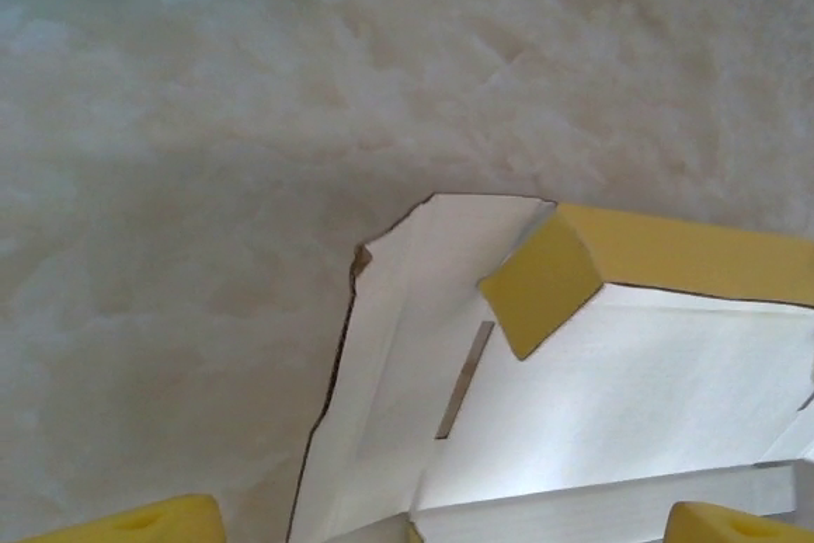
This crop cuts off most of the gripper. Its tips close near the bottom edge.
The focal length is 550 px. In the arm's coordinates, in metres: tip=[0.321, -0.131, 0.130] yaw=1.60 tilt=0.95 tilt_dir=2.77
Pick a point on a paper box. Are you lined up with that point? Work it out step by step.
Paper box: at (632, 392)
Where the gripper would land if lowered vertically: (279, 538)
Offset right in the image ≈ 0.111 m
Offset up in the image ≈ 0.053 m
Image right, in the arm's axes = (cos(yaw), sin(yaw)) = (cos(1.60), sin(1.60)) = (-0.029, 1.000)
Image up, in the arm's axes = (-sin(yaw), cos(yaw)) = (-1.000, -0.029)
Move = offset right * image right + offset up * image up = 0.111 * (-0.029, 1.000) + 0.053 * (-1.000, -0.029) = (-0.056, 0.109) m
Target = tip + move = (0.321, -0.131) + (-0.056, 0.109) = (0.265, -0.022) m
Length of the move = sqrt((-0.056)^2 + 0.109^2) = 0.123 m
Lined up (within 0.02 m)? 0.123 >= 0.02, so no
